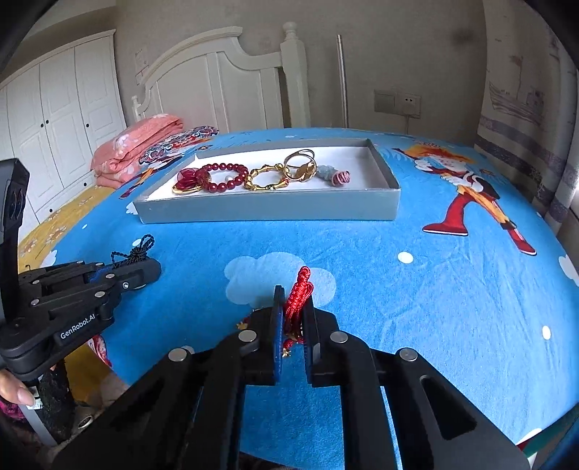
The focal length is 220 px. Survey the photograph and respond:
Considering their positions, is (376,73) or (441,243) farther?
(376,73)

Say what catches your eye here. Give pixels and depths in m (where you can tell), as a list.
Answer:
- tray [268,210]: 0.203 m
- red bracelet [300,289]

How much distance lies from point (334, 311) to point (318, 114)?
0.889m

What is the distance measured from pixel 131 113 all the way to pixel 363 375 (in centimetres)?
242.1

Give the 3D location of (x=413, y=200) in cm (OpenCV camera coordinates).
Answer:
(13.5, -4.2, 21.8)

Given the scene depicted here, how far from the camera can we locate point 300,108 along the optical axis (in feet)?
2.545

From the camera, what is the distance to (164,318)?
0.134 m

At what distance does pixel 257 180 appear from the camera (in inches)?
11.11

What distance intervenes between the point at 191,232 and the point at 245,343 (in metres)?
0.171

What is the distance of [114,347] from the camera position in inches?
4.40

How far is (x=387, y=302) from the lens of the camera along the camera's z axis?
0.129m

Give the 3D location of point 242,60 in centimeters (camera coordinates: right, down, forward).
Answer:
(-21.7, -79.9, 74.3)

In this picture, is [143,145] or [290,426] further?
[143,145]

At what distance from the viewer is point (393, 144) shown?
387mm

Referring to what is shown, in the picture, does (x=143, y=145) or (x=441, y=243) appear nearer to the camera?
(x=441, y=243)

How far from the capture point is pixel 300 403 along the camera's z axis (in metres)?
0.088

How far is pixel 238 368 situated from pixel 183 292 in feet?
0.371

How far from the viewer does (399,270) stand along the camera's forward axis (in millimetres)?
148
